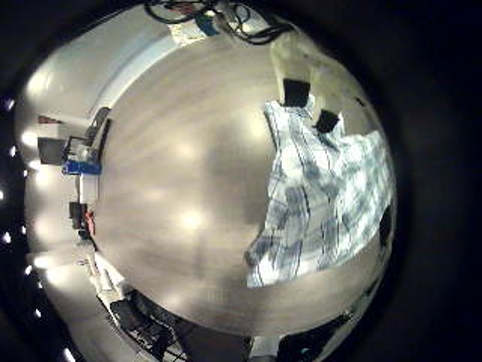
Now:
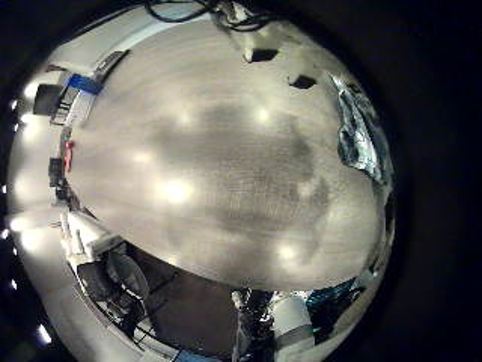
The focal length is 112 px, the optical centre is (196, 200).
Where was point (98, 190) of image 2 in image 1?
[125, 266]
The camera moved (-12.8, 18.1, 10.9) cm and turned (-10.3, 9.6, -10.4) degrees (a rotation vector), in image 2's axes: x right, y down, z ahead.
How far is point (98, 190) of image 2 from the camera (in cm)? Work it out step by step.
Match in image 1: (125, 266)
Lens distortion: too large to triangulate
Depth: about 26.7 cm
